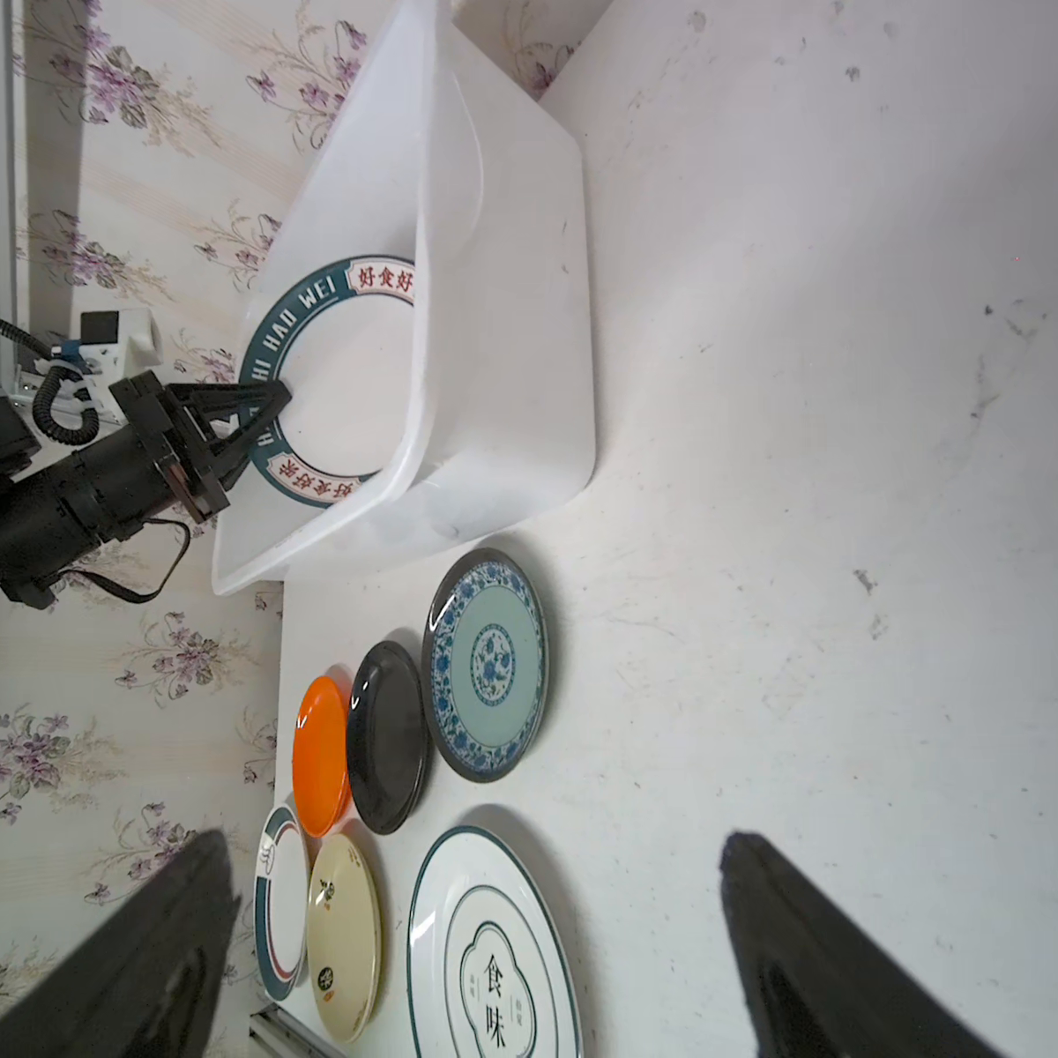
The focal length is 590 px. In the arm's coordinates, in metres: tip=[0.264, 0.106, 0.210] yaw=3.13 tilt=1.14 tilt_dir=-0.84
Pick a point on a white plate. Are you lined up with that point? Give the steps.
White plate: pixel (492, 1004)
Going straight down, the gripper lands at: (957, 781)
Gap right in the picture ≈ -0.273 m
Gap up in the picture ≈ -0.153 m
Picture right, in the arm's axes = (cos(yaw), sin(yaw)) = (cos(3.13), sin(3.13)) = (-1.000, 0.012)
Picture up, in the arm's axes = (-sin(yaw), cos(yaw)) = (-0.012, -1.000)
Move = gap right × picture right + gap up × picture up = -0.273 × (-1.000, 0.012) + (-0.153) × (-0.012, -1.000) = (0.275, 0.150) m
Target = tip + move = (0.264, 0.106) + (0.275, 0.150) = (0.539, 0.256) m
Distance to move = √(0.275² + 0.150²) = 0.313 m
Lined up (within 0.02 m)? 0.313 ≥ 0.02, so no
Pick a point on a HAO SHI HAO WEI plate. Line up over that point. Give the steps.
HAO SHI HAO WEI plate: pixel (333, 339)
Going straight down, the gripper lands at: (957, 781)
Gap right in the picture ≈ -0.309 m
Gap up in the picture ≈ 0.274 m
Picture right, in the arm's axes = (cos(yaw), sin(yaw)) = (cos(3.13), sin(3.13)) = (-1.000, 0.012)
Picture up, in the arm's axes = (-sin(yaw), cos(yaw)) = (-0.012, -1.000)
Move = gap right × picture right + gap up × picture up = -0.309 × (-1.000, 0.012) + 0.274 × (-0.012, -1.000) = (0.306, -0.278) m
Target = tip + move = (0.264, 0.106) + (0.306, -0.278) = (0.570, -0.172) m
Distance to move = √(0.306² + (-0.278)²) = 0.413 m
Lined up before moving (within 0.02 m)? 0.413 ≥ 0.02, so no
